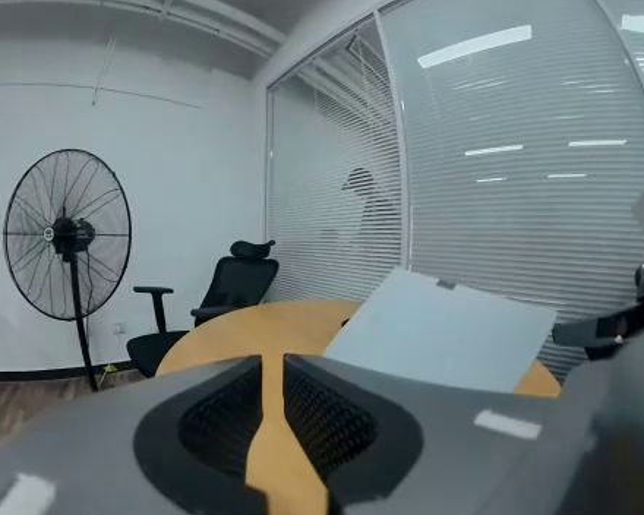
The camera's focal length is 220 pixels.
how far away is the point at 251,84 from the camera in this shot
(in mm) ~1721 millimeters
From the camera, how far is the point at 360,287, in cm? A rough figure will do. ~119 centimeters
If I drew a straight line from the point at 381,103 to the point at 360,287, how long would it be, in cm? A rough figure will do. ~98 centimeters
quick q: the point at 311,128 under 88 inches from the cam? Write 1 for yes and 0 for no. 1
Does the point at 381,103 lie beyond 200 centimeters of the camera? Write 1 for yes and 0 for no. 0
